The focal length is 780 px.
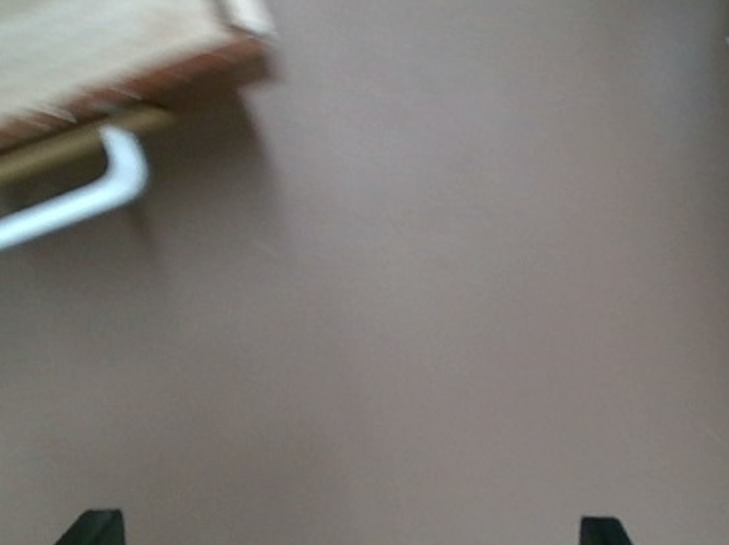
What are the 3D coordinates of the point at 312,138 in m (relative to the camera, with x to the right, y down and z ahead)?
(-0.035, -0.092, 0.531)

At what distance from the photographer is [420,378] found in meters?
0.533

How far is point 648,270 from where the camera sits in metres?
0.543

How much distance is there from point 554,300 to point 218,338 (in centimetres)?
23.3

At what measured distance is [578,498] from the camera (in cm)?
53.7

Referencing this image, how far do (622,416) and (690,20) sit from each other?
0.292 m

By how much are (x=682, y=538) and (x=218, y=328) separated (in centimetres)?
35.8

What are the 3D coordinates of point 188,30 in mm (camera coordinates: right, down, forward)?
(-91, -127, 406)

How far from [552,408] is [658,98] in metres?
0.236

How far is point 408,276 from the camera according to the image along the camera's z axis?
53.4cm

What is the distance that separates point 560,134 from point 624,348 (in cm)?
15.9

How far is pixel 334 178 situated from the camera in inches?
20.94

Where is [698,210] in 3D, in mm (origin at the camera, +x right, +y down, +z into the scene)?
(242, -45, 545)

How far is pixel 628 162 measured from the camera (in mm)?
543

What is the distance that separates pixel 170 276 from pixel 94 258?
0.051m

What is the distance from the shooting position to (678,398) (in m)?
0.542

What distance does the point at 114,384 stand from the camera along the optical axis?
20.58 inches

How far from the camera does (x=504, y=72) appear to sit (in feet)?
1.769
